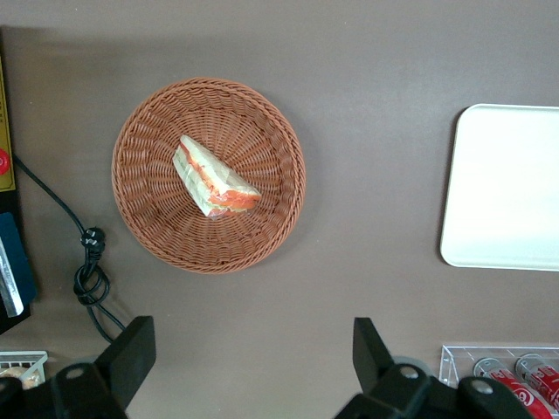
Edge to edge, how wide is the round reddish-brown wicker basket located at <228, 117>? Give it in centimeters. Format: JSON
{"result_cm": 29.1}
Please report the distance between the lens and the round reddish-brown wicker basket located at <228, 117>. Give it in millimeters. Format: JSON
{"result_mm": 529}
